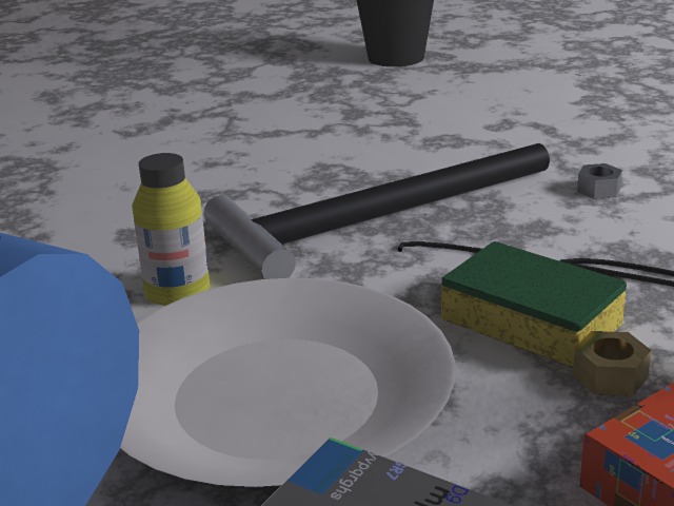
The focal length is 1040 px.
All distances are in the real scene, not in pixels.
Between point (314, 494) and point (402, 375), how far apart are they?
7.57 inches

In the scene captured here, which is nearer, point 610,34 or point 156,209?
point 156,209

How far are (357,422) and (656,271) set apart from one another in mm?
271

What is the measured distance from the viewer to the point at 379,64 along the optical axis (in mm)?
1182

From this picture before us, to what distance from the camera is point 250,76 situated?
116.7 cm

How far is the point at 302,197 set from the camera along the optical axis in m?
0.873

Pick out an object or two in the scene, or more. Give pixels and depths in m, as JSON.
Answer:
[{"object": "nut", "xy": [599, 180], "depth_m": 0.839}, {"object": "bottle", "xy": [169, 231], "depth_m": 0.695}, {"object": "hammer", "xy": [358, 207], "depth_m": 0.808}]

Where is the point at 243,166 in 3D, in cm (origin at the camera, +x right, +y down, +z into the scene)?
(-8.5, -7.9, 93.9)

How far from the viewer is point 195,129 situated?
1027 millimetres

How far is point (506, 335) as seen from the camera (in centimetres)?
65.9

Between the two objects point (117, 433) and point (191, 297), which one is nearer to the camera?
point (117, 433)

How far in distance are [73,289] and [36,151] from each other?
0.701 m

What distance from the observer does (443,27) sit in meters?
1.308

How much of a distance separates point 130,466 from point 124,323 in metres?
0.236

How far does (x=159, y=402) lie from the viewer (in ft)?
2.000

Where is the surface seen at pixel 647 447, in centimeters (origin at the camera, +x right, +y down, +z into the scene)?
(15.3, 9.6, 51.2)

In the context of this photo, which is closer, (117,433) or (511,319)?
(117,433)

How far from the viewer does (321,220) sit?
0.795 meters
